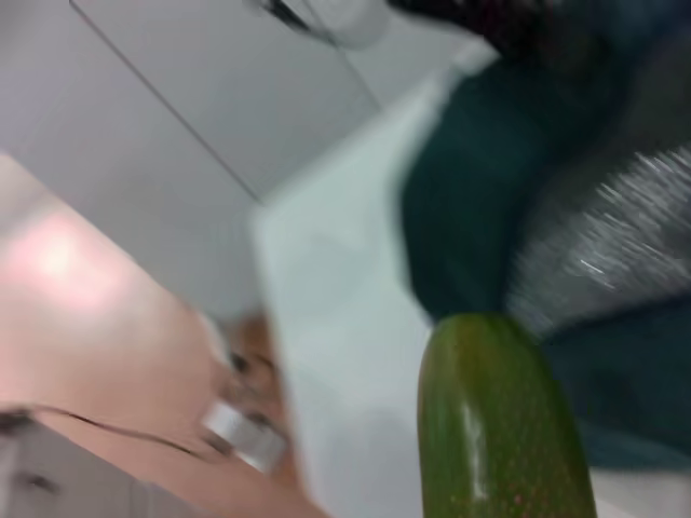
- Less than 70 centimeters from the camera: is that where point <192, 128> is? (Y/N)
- N
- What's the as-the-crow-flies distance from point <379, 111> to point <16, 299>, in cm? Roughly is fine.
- approx 149 centimeters
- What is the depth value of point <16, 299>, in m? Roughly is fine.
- Maybe 2.11 meters.
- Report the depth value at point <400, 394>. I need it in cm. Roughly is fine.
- Depth: 48 centimeters.
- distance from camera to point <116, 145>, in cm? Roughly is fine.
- 122 centimeters or so.
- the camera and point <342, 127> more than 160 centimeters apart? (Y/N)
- N
